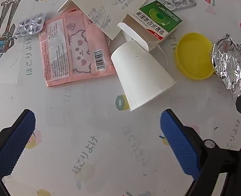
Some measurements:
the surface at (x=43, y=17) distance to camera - 24.0 centimetres
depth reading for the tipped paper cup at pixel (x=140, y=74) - 18.9 centimetres
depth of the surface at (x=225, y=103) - 22.6 centimetres
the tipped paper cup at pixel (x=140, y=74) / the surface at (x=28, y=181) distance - 27.7 centimetres
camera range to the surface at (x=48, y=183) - 23.1 centimetres
